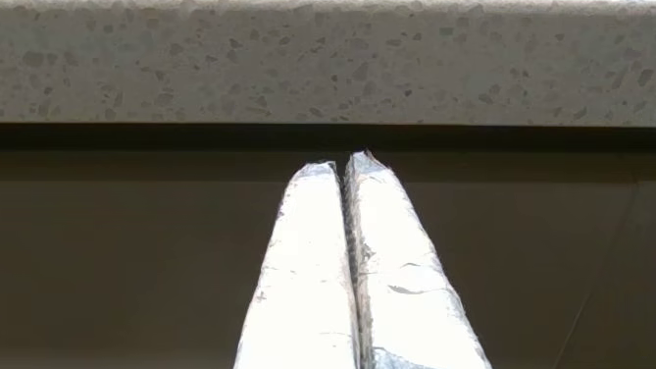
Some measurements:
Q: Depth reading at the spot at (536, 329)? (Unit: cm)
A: 27.4cm
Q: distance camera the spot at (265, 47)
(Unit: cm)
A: 17.3cm
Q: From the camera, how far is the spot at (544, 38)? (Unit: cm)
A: 17.9cm
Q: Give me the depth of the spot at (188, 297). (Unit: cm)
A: 25.3cm
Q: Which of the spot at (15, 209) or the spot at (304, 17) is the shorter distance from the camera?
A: the spot at (304, 17)
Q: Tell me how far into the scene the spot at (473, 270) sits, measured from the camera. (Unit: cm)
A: 25.1cm
